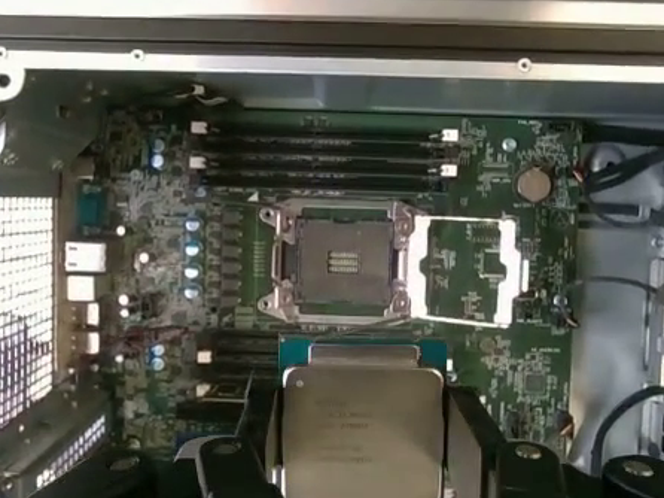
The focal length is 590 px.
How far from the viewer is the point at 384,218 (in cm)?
36.1

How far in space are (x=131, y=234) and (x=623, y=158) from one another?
1.031 feet

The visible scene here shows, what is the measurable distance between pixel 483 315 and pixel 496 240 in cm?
4.7

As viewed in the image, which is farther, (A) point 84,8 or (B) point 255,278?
(B) point 255,278

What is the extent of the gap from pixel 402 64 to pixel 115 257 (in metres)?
0.221

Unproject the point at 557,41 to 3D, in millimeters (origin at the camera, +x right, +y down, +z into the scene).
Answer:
(79, -73, 206)

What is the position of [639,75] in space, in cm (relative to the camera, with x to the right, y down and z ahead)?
(10.9, -6.2, 20.8)

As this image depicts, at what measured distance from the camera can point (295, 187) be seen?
359 millimetres

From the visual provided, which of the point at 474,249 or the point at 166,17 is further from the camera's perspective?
the point at 474,249

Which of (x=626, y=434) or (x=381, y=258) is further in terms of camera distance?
(x=626, y=434)

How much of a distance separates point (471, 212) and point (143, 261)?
0.662 ft

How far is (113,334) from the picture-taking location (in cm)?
36.2

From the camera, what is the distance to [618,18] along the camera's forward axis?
203 mm

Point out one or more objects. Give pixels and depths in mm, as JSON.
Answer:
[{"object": "green motherboard", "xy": [518, 377], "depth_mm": 373}, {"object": "cpu", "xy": [362, 437], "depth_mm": 158}]

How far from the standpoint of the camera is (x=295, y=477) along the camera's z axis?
0.520 ft

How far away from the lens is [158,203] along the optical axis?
360 mm

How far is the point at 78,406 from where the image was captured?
0.338 meters

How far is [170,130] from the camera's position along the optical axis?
35.6cm
